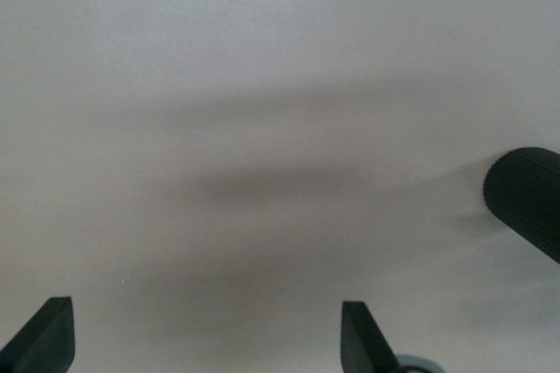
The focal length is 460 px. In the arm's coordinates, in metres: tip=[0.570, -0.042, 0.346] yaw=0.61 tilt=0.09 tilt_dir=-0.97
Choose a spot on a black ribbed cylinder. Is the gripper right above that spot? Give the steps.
Black ribbed cylinder: pixel (550, 197)
Spot straight below the gripper: (228, 135)
Gap right in the image ≈ 0.299 m
Gap up in the image ≈ -0.045 m
Image right, in the arm's axes = (cos(yaw), sin(yaw)) = (cos(0.61), sin(0.61)) = (0.820, 0.573)
Image up, in the arm's axes = (-sin(yaw), cos(yaw)) = (-0.573, 0.820)
Move = gap right × image right + gap up × image up = 0.299 × (0.820, 0.573) + (-0.045) × (-0.573, 0.820) = (0.271, 0.134) m
Goal = tip + move = (0.570, -0.042) + (0.271, 0.134) = (0.841, 0.092) m
Distance to move = √(0.271² + 0.134²) = 0.302 m
Lined up (within 0.02 m)? 0.302 ≥ 0.02, so no
